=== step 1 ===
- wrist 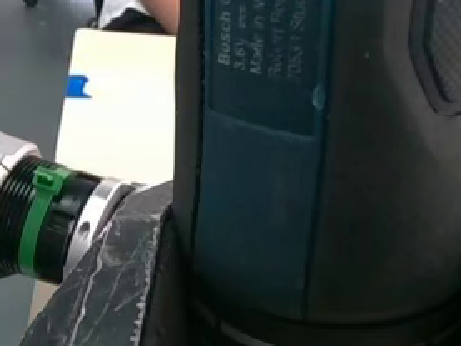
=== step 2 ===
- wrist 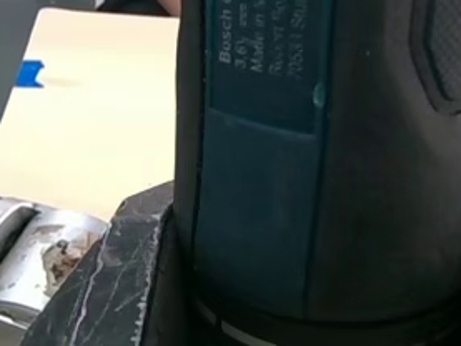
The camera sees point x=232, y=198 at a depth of 0.069 meters.
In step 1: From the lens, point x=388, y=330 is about 0.070 meters away.
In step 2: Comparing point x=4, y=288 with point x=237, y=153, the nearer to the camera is point x=237, y=153.
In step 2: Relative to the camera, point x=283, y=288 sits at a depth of 0.070 meters.
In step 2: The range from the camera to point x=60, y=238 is 0.245 meters.
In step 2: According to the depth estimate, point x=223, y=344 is 0.078 meters from the camera.
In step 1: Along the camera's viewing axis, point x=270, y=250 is 0.068 meters out.
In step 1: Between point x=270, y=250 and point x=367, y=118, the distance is 0.017 meters.
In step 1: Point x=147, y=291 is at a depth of 0.065 meters.
